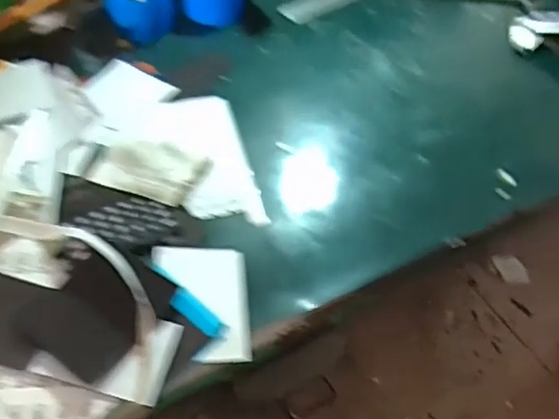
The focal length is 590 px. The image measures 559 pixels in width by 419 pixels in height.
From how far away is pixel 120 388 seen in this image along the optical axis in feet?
1.201

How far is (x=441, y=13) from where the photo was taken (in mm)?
688

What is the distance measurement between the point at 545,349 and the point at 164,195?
1.303 meters

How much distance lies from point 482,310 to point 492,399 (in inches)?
9.36

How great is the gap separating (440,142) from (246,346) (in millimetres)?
271

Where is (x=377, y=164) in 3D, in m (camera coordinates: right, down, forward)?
(0.086, -0.039, 0.519)

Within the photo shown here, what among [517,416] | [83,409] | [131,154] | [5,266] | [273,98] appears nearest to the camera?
[83,409]

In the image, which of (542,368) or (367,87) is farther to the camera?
(542,368)

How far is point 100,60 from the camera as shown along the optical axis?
57.3cm

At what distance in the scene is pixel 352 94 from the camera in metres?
0.577

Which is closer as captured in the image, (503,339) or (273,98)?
(273,98)

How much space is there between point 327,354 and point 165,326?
1046 millimetres

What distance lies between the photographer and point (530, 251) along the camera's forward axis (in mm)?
1662

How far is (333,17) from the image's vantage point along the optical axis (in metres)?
0.647

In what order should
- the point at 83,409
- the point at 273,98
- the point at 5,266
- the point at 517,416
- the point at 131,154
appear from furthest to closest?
the point at 517,416
the point at 273,98
the point at 131,154
the point at 5,266
the point at 83,409

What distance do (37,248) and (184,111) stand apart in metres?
0.183

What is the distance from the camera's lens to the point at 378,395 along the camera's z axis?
134.4 centimetres

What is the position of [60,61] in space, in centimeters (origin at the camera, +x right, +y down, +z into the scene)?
(-20.8, -14.1, 55.5)

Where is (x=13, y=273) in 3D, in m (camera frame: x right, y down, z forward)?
(-0.188, 0.045, 0.409)

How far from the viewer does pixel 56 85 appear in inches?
20.35

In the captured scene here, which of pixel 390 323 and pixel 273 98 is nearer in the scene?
pixel 273 98

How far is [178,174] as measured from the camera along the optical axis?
18.40 inches

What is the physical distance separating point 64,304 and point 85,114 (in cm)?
17.9
